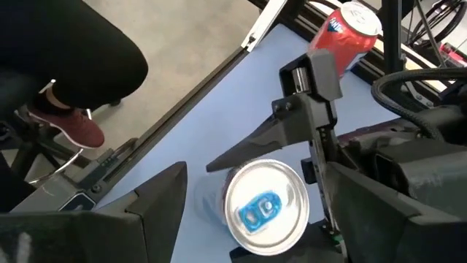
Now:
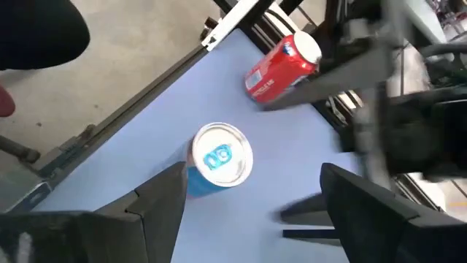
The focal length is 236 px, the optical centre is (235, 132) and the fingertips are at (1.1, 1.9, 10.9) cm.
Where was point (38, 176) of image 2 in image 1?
[75, 187]
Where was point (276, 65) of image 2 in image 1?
[322, 48]
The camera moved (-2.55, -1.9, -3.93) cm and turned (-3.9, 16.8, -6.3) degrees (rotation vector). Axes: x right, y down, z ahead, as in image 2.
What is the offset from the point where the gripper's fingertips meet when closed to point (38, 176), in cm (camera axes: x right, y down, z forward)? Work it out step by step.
Match in image 1: (75, 187)
Lens distortion: small
Corrected for the turn = (75, 187) rotated by (3.9, -16.8, 6.3) degrees = (-59, 157)
Disparity in x = -59 - 38 = -97 px
Pixels from centre = -59 - 235 = -294 px
Depth = (focal length * move right - pixels from centre * move ahead) / disparity = (236 * (-2.55) - (-294) * (-3.93)) / (-97) = (-601.8 - 1155.42) / (-97) = -1757.22 / (-97) = 18.1 cm
Right of the camera ≈ -15.3 cm
Down from the camera ≈ 3.4 cm
From the fingertips = (right, down, depth) - fingertips = (-15.3, 3.4, 18.1) - (1.1, 1.9, 10.9) = (-16.4, 1.5, 7.2) cm
Is that point where the fingertips would close? no
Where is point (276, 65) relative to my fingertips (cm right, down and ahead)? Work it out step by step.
Match in image 1: (322, 48)
Lens distortion: small
Corrected for the turn = (322, 48) rotated by (3.9, -16.8, 6.3) degrees = (259, 42)
Disparity in y = 42 - 65 = -23 px
Pixels from centre = 42 - 132 = -90 px
Depth = (focal length * move down - pixels from centre * move ahead) / disparity = (236 * (-1.9) - (-90) * (-3.93)) / (-23) = (-448.4 - 353.7) / (-23) = -802.1 / (-23) = 34.9 cm
Right of the camera = (x - centre x) * depth / focal length = (276 - 235) * 34.9 / 236 = 6.1 cm
Down from the camera = (y - centre y) * depth / focal length = (65 - 132) * 34.9 / 236 = -9.9 cm
From the fingertips = (right, down, depth) - fingertips = (6.1, -9.9, 34.9) - (1.1, 1.9, 10.9) = (5.0, -11.8, 24.0) cm
Is that point where the fingertips would close? no
